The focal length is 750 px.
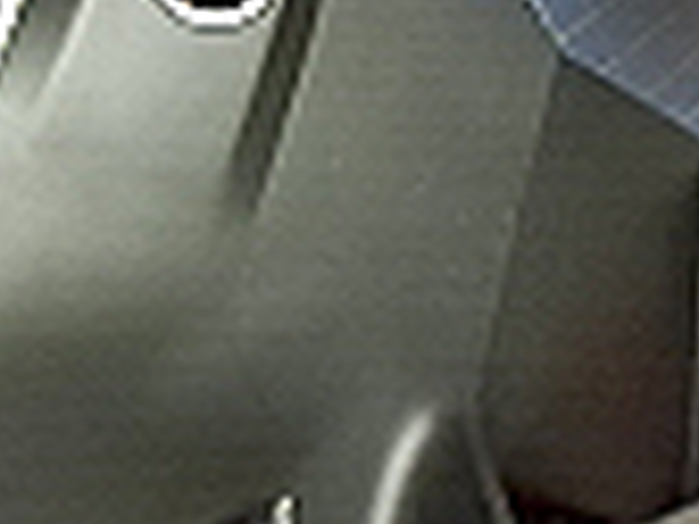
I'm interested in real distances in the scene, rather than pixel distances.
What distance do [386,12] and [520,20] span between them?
0.074m

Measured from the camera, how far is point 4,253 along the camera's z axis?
247 mm

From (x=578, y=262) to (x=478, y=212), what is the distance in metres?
0.106

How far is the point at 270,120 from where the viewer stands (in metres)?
0.288

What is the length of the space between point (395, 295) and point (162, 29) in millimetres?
138

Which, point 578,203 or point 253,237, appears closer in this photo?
point 253,237

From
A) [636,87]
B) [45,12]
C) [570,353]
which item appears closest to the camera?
[45,12]

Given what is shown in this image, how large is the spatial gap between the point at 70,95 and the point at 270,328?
0.360 ft

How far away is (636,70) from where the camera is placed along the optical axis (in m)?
0.741

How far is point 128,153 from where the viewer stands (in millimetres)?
264

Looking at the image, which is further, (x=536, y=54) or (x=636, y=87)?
(x=636, y=87)

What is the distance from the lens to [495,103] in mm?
340

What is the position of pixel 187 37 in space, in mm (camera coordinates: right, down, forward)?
(-58, -81, 269)

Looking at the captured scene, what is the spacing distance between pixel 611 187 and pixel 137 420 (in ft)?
0.976

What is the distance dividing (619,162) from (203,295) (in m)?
0.275

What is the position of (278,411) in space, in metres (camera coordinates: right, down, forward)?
(-0.027, 0.058, 0.291)

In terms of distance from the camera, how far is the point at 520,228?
39.2 cm

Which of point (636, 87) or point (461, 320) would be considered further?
point (636, 87)

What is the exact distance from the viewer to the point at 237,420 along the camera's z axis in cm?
28.4

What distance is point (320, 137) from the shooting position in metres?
0.299

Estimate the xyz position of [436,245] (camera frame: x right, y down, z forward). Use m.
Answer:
(0.038, -0.007, 0.324)

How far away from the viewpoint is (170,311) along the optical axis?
0.273 metres

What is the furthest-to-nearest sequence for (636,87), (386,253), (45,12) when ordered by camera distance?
(636,87) > (386,253) > (45,12)
